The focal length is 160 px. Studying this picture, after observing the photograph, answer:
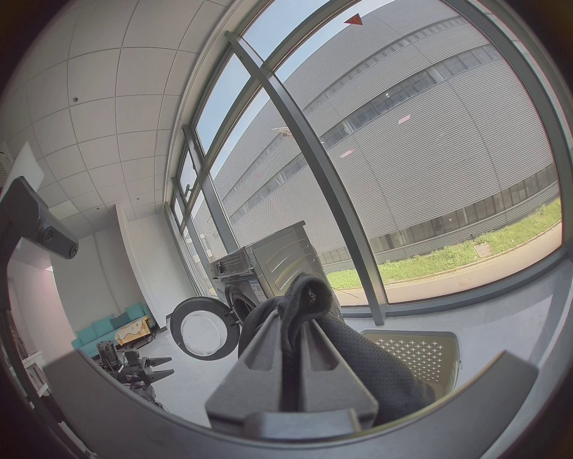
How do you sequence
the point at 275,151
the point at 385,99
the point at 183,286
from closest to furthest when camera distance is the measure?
the point at 385,99 → the point at 275,151 → the point at 183,286

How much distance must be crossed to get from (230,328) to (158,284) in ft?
12.48

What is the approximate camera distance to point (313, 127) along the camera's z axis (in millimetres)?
855

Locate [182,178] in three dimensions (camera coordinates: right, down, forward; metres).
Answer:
(-2.112, -1.014, 2.688)

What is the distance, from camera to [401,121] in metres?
0.56

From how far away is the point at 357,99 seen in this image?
0.64 m

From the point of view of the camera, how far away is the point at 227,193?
1.77 meters

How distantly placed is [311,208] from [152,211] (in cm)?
471.2

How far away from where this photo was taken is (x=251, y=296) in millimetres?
629

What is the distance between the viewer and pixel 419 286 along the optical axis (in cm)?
72.7

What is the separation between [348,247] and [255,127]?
1229 mm

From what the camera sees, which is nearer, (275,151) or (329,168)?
(329,168)

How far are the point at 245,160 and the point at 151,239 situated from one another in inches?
157.14

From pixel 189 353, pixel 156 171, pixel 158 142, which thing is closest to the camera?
pixel 189 353

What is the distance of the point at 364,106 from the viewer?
640 mm

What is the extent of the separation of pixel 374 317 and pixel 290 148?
1.28m

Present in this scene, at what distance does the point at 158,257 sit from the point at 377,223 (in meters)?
4.78

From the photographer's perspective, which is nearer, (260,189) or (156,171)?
(260,189)

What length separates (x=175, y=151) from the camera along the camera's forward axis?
7.316ft

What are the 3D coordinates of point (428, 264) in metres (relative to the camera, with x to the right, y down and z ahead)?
(0.787, 0.195, 0.671)

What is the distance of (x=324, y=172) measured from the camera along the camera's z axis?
0.79 meters

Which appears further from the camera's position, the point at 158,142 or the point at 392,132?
the point at 158,142

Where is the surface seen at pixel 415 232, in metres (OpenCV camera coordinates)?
(0.689, 0.021, 0.686)
